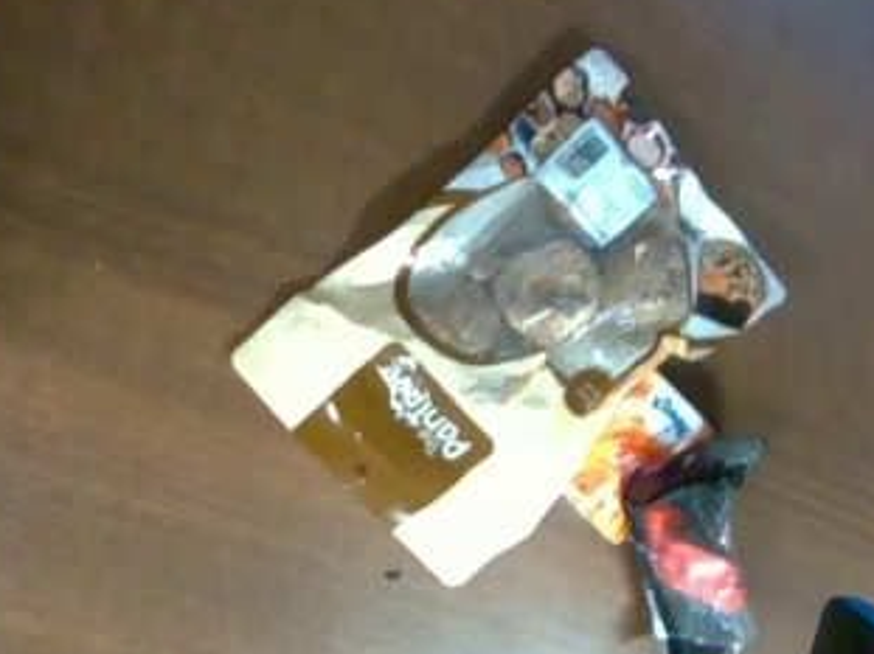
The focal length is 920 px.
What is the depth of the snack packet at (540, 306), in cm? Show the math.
Actual size ≈ 22.1 cm
Edges: (340, 475), (695, 177)
Size in the image = √((695 − 340)² + (475 − 177)²) = 463 px
Distance from the camera = focal length × actual size ÷ size in the image = 920 × 22.1 ÷ 463 = 43.9 cm
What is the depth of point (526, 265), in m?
0.427
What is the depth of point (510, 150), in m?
0.432
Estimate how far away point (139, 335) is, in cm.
41.8
